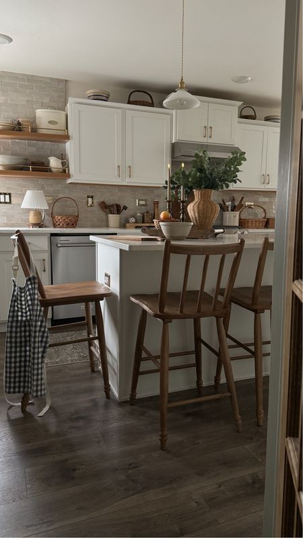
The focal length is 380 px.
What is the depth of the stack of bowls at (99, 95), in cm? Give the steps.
Edge pixels: (85, 93), (110, 96)
Actual size ≈ 26.7 cm
Size in the image = √((110 - 85)² + (96 - 93)²) = 25 px
Depth = focal length · actual size / size in the image = 380 · 26.7 / 25 = 405.8 cm
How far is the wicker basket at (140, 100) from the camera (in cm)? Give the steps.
Edge pixels: (127, 98), (153, 101)
Actual size ≈ 30.5 cm
Size in the image = √((153 - 127)² + (101 - 98)²) = 26 px
Depth = focal length · actual size / size in the image = 380 · 30.5 / 26 = 445.8 cm
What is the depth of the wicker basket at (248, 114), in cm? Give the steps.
Edge pixels: (239, 114), (256, 114)
Actual size ≈ 22.7 cm
Size in the image = 256 - 239 = 17 px
Depth = focal length · actual size / size in the image = 380 · 22.7 / 17 = 507.4 cm
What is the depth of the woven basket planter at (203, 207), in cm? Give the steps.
Edge pixels: (203, 189), (203, 230)
Actual size ≈ 26.7 cm
Size in the image = 230 - 189 = 41 px
Depth = focal length · actual size / size in the image = 380 · 26.7 / 41 = 247.5 cm
